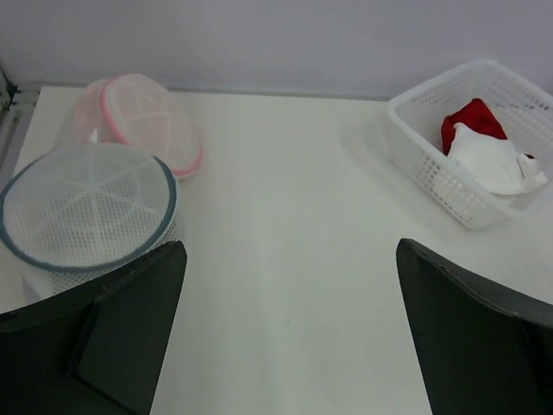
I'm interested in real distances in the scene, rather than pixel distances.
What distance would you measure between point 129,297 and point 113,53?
0.626 metres

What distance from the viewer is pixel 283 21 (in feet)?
1.993

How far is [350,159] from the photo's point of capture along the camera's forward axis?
634 millimetres

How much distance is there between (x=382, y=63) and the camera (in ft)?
2.305

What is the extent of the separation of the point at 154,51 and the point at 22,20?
188 mm

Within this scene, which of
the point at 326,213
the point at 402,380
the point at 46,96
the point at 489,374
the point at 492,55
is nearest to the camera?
the point at 489,374

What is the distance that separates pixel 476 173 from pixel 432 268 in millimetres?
540

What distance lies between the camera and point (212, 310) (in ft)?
1.472

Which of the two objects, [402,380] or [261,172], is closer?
[402,380]

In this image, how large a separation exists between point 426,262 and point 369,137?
1.941ft

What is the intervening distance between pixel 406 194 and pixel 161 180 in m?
0.396

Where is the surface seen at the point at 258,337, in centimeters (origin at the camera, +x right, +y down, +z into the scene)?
(-2.0, 15.4, 43.9)

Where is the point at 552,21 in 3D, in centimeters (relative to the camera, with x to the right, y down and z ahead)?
(52.7, -35.5, 67.8)

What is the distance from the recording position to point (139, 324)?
108 mm

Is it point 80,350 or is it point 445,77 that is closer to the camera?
point 80,350

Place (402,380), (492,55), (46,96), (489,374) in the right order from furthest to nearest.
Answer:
(492,55) > (46,96) > (402,380) > (489,374)

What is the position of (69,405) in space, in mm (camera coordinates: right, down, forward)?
(-42, 40, 77)

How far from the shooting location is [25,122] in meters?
0.580

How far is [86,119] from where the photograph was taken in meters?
0.487

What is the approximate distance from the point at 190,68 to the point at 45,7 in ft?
0.732

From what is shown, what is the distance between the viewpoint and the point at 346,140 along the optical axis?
2.167 ft

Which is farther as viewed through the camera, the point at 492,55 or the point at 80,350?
the point at 492,55

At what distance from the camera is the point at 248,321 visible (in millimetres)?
448
